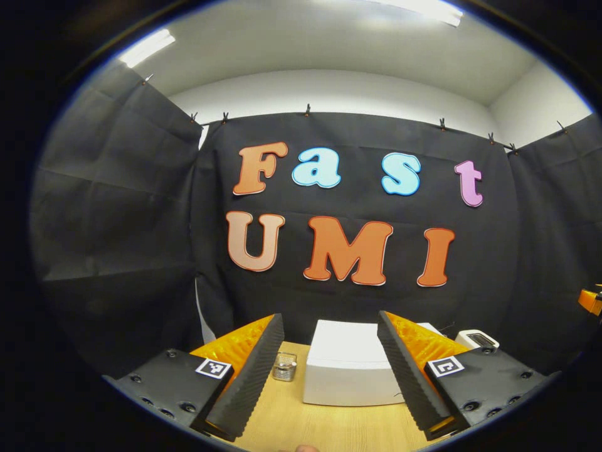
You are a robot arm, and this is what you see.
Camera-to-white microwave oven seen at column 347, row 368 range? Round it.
I'd estimate 34 cm.

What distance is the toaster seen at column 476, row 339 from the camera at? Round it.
About 42 cm from the camera.

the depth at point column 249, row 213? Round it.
The camera is 95 cm from point column 249, row 213.

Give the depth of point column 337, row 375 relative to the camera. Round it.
Roughly 34 cm from the viewpoint.

